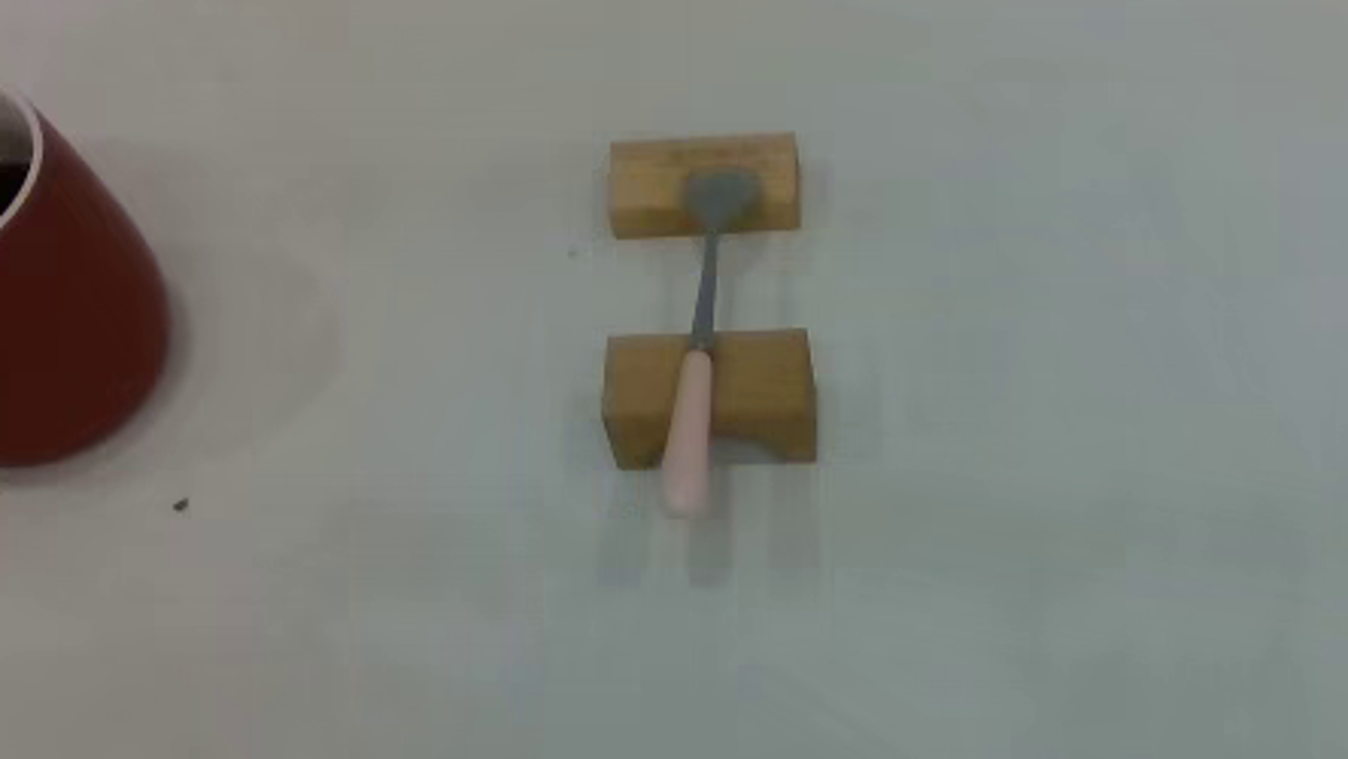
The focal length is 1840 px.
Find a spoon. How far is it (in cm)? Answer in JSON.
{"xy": [696, 390], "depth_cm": 53.8}
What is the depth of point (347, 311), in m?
0.59
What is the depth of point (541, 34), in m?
0.65
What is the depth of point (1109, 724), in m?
0.51
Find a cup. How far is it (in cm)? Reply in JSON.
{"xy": [37, 283], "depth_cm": 52.2}
